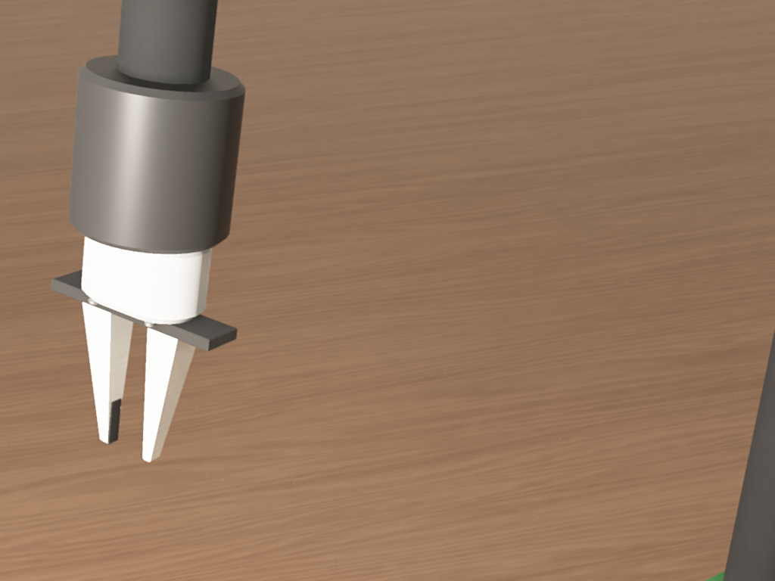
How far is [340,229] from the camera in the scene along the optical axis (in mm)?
1554

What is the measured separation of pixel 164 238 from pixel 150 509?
1.763ft

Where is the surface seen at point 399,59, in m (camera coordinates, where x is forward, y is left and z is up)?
(2.118, -0.020, 0.363)

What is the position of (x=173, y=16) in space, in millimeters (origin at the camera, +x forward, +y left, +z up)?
(572, 91, 116)

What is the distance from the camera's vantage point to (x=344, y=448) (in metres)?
1.16

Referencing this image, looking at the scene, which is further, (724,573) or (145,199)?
(724,573)

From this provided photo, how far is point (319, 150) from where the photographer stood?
1.78 metres

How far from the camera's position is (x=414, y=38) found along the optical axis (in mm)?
2218

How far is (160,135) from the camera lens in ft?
1.88

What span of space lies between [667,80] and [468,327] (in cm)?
82.7

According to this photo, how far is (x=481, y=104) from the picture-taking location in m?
1.93

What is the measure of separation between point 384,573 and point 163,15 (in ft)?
1.81

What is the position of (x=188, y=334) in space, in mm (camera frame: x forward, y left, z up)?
(615, 91, -20)

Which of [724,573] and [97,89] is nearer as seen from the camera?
[97,89]

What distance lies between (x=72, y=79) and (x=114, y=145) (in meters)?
1.54

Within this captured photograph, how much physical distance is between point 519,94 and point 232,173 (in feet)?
4.60

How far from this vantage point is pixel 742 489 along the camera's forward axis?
752 mm

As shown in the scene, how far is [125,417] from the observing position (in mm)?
1203

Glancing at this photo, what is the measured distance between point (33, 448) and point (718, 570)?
1.892ft

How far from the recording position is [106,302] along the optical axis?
623 millimetres
